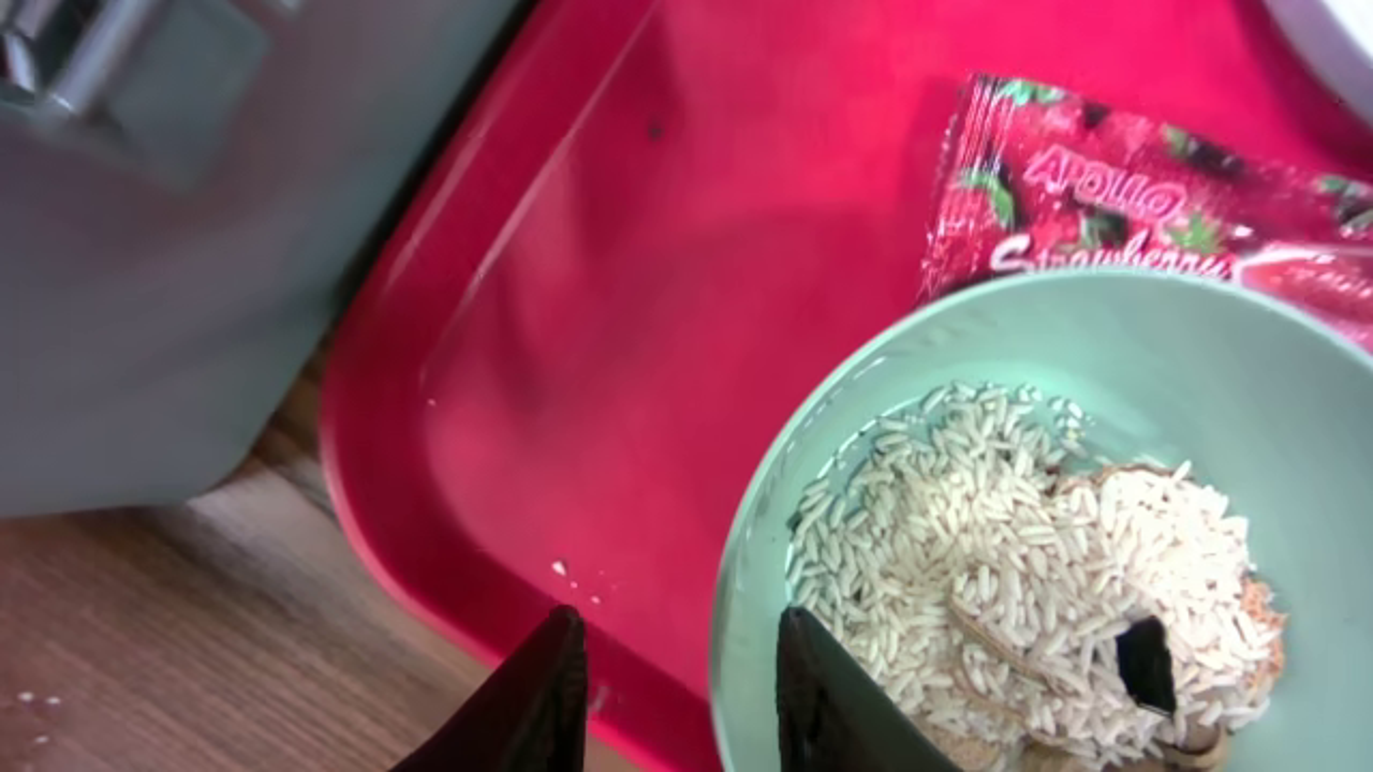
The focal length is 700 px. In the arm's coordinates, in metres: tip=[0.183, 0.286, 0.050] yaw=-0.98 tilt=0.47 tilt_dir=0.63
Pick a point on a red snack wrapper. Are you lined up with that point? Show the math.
Red snack wrapper: pixel (1084, 185)
Going straight down, the gripper lands at: (686, 549)
Offset right in the image ~ 0.086 m
Offset up in the image ~ 0.080 m
Image right, in the arm's axes = (cos(yaw), sin(yaw)) = (cos(-0.98), sin(-0.98)) = (0.557, -0.830)
Image up, in the arm's axes = (-sin(yaw), cos(yaw)) = (0.830, 0.557)
Move = offset right * image right + offset up * image up = 0.086 * (0.557, -0.830) + 0.080 * (0.830, 0.557) = (0.114, -0.027) m
New position = tip + move = (0.183, 0.286) + (0.114, -0.027) = (0.297, 0.259) m
Distance to move = sqrt(0.114**2 + (-0.027)**2) = 0.117 m
Lined up (within 0.02 m)? 0.117 >= 0.02, so no
